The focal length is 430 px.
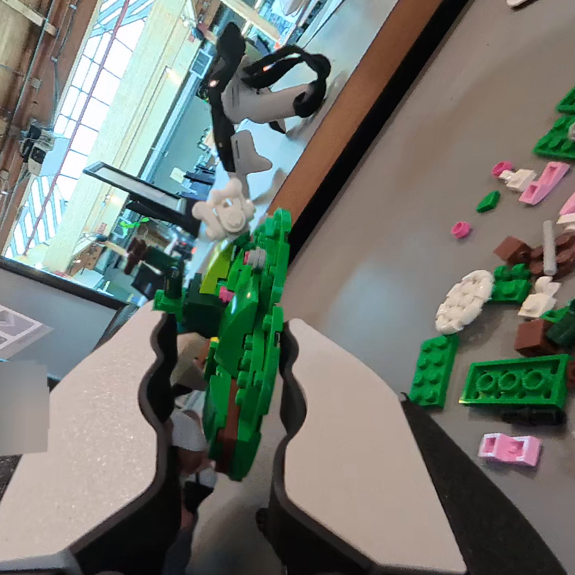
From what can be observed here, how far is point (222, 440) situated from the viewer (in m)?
0.113

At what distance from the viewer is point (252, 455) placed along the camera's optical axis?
11.7 cm

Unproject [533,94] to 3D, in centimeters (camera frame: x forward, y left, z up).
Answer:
(24.5, -11.4, 8.9)

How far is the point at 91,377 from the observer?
9.1 cm

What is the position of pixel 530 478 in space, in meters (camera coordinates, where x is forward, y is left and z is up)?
(0.126, -0.067, -0.055)

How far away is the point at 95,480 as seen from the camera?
65 millimetres

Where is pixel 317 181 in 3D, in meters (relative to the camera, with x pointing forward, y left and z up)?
(0.437, -0.022, 0.096)

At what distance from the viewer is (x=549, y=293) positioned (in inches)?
6.21

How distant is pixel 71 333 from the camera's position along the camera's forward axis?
1.488 feet

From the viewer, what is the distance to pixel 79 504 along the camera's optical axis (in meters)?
0.060

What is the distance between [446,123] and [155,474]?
0.304 metres

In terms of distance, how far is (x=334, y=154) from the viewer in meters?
0.432

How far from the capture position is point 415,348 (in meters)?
0.203
